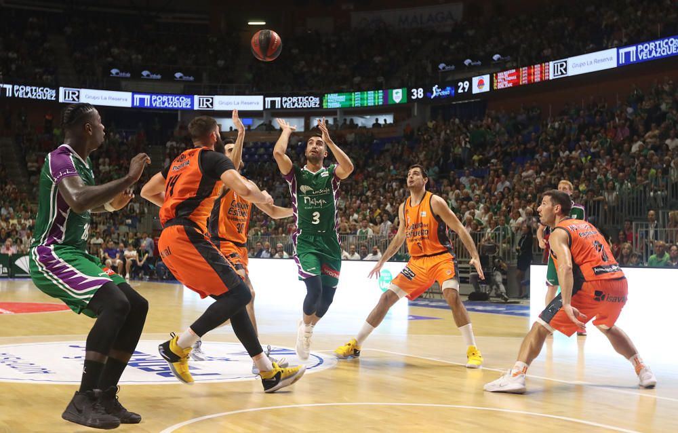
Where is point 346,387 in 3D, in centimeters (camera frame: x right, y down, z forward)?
(6, 140, 602)

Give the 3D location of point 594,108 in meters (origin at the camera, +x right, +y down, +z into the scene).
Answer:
(8.43, -3.57, 24.38)

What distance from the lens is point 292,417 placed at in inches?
191

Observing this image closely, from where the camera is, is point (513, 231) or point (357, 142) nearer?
point (513, 231)

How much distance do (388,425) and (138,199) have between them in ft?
92.4

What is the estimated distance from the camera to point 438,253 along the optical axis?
26.1 ft

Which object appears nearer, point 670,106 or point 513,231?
point 513,231

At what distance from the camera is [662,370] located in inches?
295

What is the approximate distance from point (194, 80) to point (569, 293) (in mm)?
32618

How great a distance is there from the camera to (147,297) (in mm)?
16703

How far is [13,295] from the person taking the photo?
53.4ft

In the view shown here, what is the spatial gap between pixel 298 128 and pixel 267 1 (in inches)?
301

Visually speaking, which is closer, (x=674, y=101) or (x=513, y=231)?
(x=513, y=231)

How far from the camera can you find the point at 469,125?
1139 inches

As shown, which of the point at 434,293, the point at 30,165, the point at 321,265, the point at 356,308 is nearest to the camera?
the point at 321,265

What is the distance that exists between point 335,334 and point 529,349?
4573 millimetres

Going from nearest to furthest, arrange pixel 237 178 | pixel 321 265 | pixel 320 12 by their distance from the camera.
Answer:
1. pixel 237 178
2. pixel 321 265
3. pixel 320 12

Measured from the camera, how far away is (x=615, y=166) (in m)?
19.4

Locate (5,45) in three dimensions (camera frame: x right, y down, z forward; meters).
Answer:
(-15.07, -7.69, 33.31)

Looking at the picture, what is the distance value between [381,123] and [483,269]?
755 inches

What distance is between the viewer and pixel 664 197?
16844 millimetres

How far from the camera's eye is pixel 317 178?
7.74m

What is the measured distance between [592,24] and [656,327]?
18.5 meters
